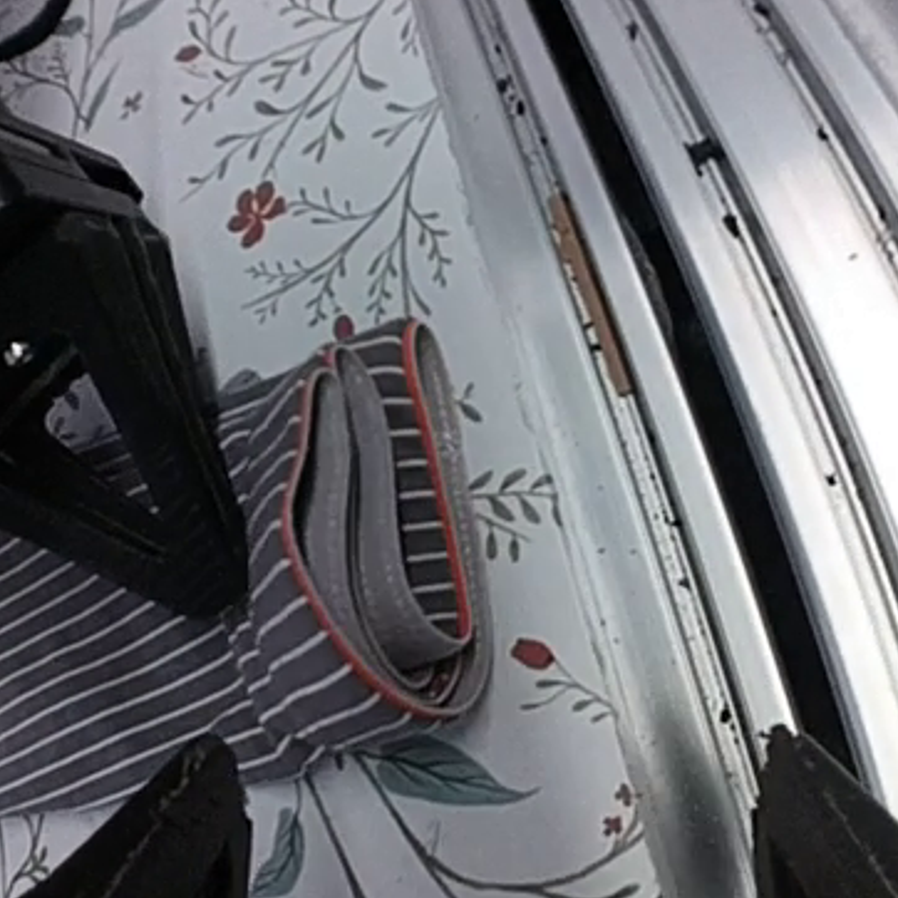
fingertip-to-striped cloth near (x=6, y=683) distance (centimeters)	17.5
